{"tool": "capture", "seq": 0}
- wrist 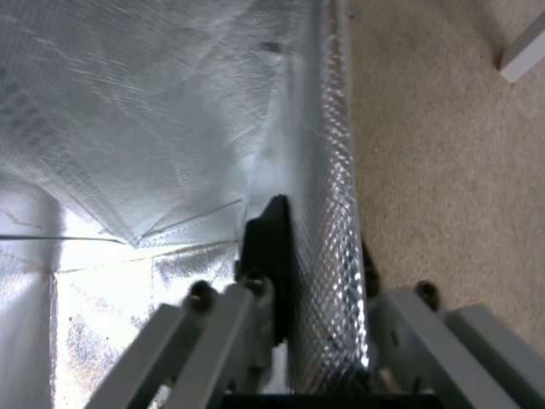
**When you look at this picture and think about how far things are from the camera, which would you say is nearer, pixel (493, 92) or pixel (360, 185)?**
That's pixel (360, 185).

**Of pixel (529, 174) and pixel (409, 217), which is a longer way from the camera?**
Probably pixel (529, 174).

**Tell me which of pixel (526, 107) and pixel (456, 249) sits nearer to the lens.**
Pixel (456, 249) is closest.

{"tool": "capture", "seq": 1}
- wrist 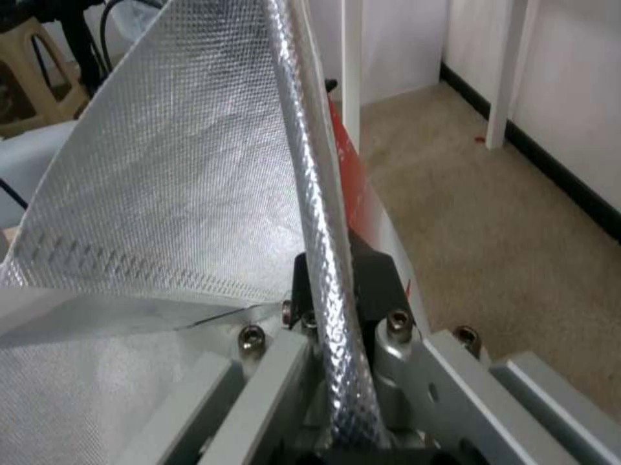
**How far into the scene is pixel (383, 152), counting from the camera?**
Pixel (383, 152) sits about 47.3 inches away.

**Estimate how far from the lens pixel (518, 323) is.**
Its depth is about 28.3 inches.

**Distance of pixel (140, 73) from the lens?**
That's 5.5 inches.

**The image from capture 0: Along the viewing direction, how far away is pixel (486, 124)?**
17.1 inches, roughly.

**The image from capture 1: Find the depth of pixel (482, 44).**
Estimated at 46.3 inches.

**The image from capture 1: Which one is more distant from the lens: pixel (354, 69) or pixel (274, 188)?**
Pixel (354, 69) lies farther out.

